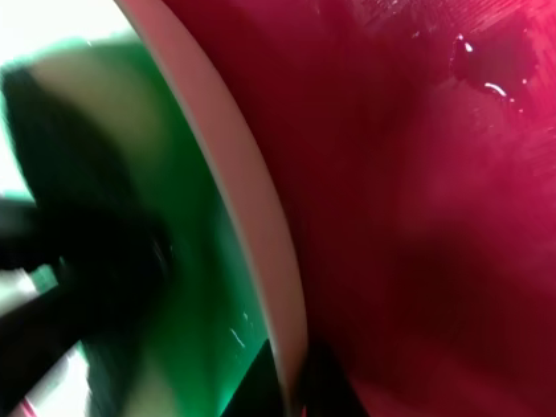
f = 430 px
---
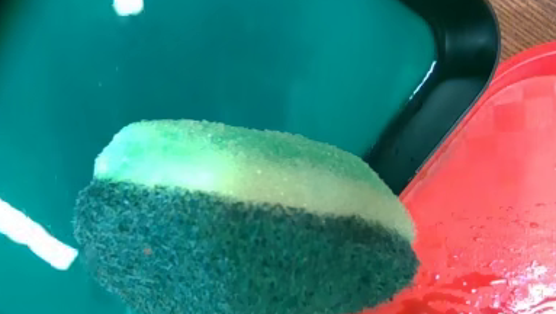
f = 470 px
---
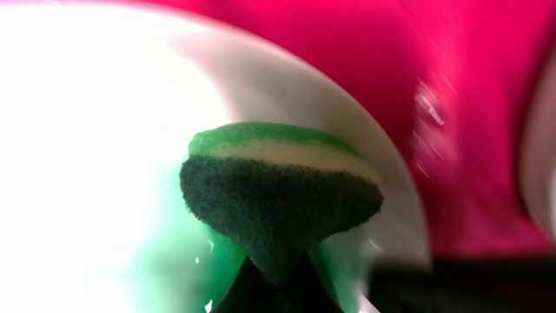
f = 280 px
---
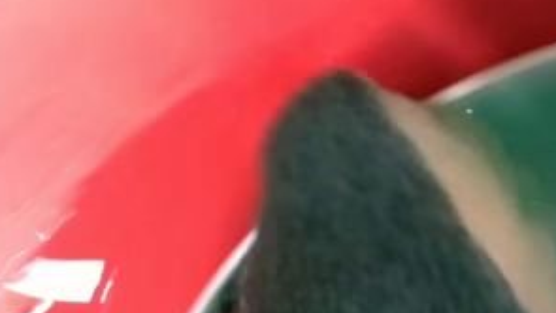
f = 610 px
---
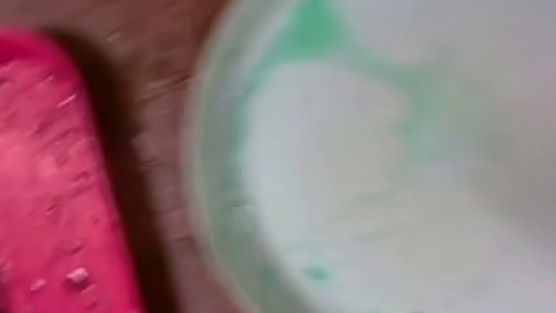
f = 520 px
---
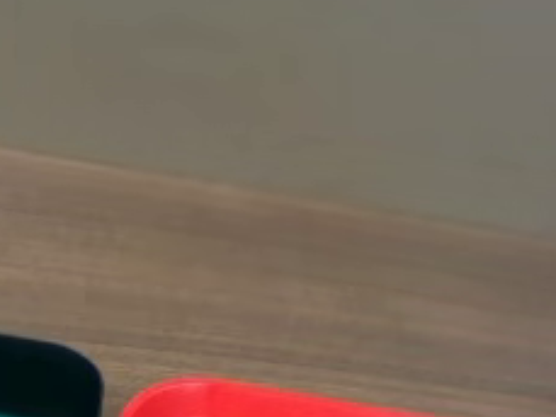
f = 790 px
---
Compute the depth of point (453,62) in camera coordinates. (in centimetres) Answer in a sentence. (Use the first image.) Point (453,62) sits 6.1 centimetres from the camera.
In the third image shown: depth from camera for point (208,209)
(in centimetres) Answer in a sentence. Along the camera's viewing axis, point (208,209) is 8.2 centimetres out.
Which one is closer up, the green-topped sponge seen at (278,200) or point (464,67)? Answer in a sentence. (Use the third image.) In the comparison between the green-topped sponge seen at (278,200) and point (464,67), the closer to the camera is the green-topped sponge seen at (278,200).
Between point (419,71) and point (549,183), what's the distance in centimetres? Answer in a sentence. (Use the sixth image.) Going straight from point (419,71) to point (549,183) covers 15.0 centimetres.
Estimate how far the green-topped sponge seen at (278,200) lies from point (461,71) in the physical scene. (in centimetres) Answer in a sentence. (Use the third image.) The distance of point (461,71) from the green-topped sponge seen at (278,200) is about 8.8 centimetres.
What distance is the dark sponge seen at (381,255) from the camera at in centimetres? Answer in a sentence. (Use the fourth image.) Measured from the camera, the dark sponge seen at (381,255) is 8.4 centimetres away.
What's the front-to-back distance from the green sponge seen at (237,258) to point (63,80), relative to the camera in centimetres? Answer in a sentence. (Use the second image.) The range offset of point (63,80) beyond the green sponge seen at (237,258) is 14.2 centimetres.
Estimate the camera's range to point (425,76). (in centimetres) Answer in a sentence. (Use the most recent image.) Point (425,76) appears at a camera distance of 62.1 centimetres.
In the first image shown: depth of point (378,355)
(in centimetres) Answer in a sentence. In camera coordinates, point (378,355) has a depth of 8.6 centimetres.
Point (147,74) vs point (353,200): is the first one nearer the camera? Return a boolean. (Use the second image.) False
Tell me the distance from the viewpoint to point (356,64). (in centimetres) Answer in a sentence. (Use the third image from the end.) The camera sees point (356,64) at a depth of 10.0 centimetres.
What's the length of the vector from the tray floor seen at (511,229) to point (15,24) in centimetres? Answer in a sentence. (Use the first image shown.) The tray floor seen at (511,229) and point (15,24) are 14.1 centimetres apart.
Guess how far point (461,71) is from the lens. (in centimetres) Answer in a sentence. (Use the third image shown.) From the lens, point (461,71) is about 10.7 centimetres away.
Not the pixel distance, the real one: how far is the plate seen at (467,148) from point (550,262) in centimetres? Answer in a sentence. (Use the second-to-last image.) distance from the plate seen at (467,148) to point (550,262) is roughly 5.1 centimetres
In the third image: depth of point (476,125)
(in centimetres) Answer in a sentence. Seen from the camera, point (476,125) lies at a depth of 11.7 centimetres.
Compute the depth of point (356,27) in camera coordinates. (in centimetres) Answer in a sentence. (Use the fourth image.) The camera sees point (356,27) at a depth of 9.9 centimetres.
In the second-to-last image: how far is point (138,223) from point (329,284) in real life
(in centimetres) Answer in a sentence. A straight line from point (329,284) to point (138,223) would be 9.2 centimetres long.
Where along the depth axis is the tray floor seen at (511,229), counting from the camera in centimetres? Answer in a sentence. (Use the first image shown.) The camera sees the tray floor seen at (511,229) at a depth of 6.3 centimetres.
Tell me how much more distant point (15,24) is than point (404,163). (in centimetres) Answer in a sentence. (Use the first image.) The distance from the camera to point (15,24) exceeds that to point (404,163) by 5.6 centimetres.
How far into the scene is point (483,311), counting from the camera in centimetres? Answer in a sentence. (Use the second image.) Point (483,311) appears at a camera distance of 23.6 centimetres.
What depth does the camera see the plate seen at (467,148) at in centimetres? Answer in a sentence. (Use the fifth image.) The camera is separated from the plate seen at (467,148) by 20.9 centimetres.
